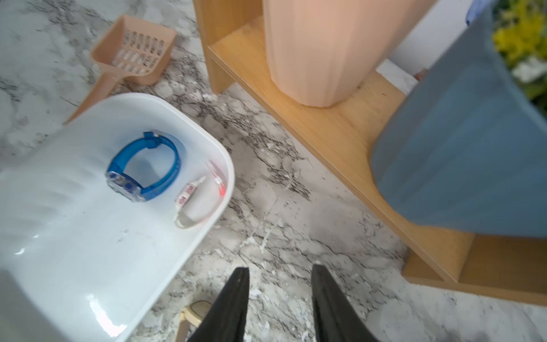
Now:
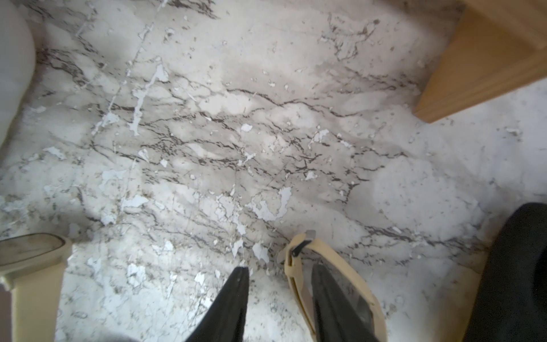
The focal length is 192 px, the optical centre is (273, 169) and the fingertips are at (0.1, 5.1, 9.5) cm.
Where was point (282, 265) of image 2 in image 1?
out of view
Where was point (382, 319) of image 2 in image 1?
out of view
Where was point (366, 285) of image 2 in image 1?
out of view
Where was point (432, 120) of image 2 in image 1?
[411, 282]
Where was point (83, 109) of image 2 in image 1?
[238, 231]
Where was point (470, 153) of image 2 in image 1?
[430, 305]
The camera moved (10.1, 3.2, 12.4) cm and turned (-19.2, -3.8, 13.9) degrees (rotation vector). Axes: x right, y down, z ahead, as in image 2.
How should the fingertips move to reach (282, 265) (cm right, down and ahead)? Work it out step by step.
Match in image 1: out of view, so can't triangulate
Depth ≈ 12.0 cm
Right of the camera ≈ 0.5 cm
Down from the camera ≈ 5.6 cm
From the fingertips = (right, down, depth) - fingertips = (0.5, 5.6, 12.0) - (0.1, 5.1, 9.5) = (0.4, 0.5, 2.5) cm
Is that point where the fingertips would close? no
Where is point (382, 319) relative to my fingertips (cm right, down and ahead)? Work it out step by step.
Match in image 1: out of view, so can't triangulate
Depth ≈ 11.0 cm
Right of the camera ≈ 6.2 cm
Down from the camera ≈ 8.0 cm
From the fingertips = (right, down, depth) - fingertips = (6.2, 8.0, 11.0) - (0.1, 5.1, 9.5) = (6.1, 2.9, 1.5) cm
Is that point where the fingertips would close? no
